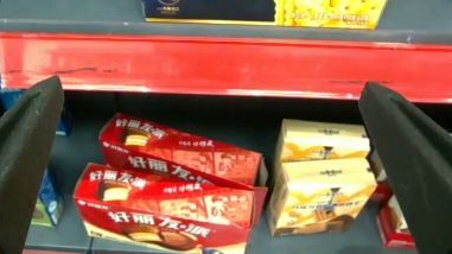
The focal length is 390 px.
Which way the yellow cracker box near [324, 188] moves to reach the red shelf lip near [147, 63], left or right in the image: left.
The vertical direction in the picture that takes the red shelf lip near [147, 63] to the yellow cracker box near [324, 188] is down.
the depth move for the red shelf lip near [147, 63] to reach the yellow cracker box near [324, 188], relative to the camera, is farther
